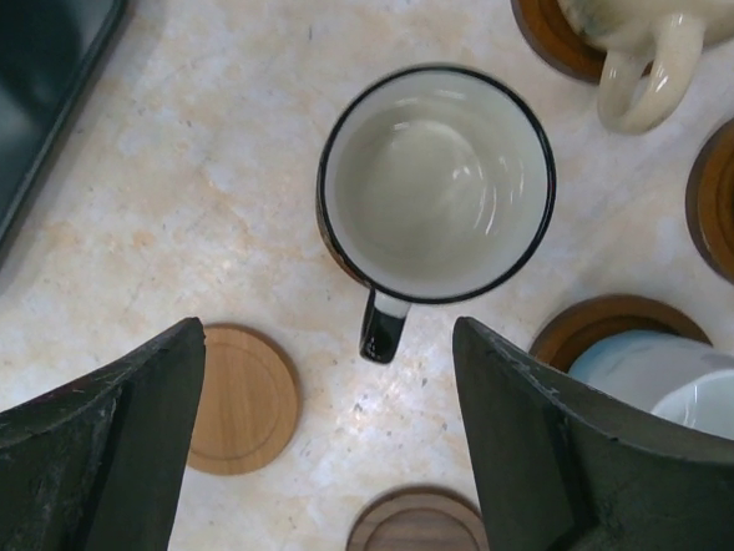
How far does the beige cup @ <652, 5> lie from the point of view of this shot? Close to 21.1 cm.
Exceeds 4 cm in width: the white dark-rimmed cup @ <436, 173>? yep
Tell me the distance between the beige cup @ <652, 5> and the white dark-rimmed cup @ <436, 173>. Somewhere around 12.4 cm.
